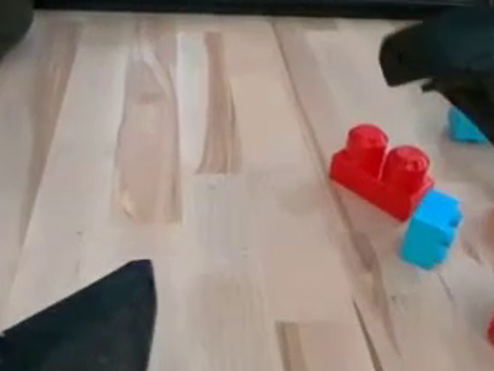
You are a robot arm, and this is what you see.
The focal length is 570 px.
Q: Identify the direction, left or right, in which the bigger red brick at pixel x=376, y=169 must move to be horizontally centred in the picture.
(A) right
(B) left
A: (B)
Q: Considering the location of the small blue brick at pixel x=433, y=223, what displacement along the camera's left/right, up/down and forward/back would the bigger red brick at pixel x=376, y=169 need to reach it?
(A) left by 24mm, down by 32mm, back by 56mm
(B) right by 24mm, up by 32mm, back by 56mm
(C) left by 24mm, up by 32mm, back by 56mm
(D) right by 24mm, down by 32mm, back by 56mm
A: (D)
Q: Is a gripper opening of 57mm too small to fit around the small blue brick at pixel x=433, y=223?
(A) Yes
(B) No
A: (B)
